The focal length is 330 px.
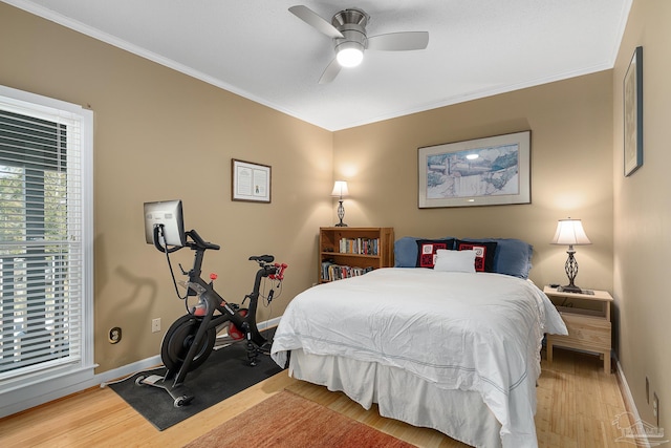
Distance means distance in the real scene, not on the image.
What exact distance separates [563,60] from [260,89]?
117 inches

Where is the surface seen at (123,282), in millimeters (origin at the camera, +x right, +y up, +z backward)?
(-1732, -479, -2721)

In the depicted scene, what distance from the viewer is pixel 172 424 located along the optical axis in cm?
204

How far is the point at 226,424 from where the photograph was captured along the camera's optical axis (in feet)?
6.64

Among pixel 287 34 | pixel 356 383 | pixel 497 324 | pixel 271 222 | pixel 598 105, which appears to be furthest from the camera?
pixel 271 222

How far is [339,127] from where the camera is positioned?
494 cm

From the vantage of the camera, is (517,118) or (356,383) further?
(517,118)

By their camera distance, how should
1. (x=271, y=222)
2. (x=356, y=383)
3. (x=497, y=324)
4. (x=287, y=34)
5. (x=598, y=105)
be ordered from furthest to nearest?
1. (x=271, y=222)
2. (x=598, y=105)
3. (x=287, y=34)
4. (x=356, y=383)
5. (x=497, y=324)

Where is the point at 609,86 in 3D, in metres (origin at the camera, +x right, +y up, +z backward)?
(2.54, 1.27, -3.09)

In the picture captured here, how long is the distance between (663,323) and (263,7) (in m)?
2.84

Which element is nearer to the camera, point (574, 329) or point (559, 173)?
point (574, 329)

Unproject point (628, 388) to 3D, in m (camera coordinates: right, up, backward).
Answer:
(1.96, -1.10, -2.23)

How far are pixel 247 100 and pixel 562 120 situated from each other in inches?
130

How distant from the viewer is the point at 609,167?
10.1 ft

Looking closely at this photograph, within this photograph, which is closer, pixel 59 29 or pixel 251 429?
pixel 251 429

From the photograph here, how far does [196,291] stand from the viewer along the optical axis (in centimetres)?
256

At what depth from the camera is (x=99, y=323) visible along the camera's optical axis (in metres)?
2.58

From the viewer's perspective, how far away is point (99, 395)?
7.91ft

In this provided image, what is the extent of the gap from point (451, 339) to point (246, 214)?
105 inches

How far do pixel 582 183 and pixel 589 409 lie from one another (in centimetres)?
203

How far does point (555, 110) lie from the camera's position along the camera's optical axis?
3.33 meters

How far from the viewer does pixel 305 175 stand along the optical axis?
458cm

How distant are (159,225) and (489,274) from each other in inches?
111
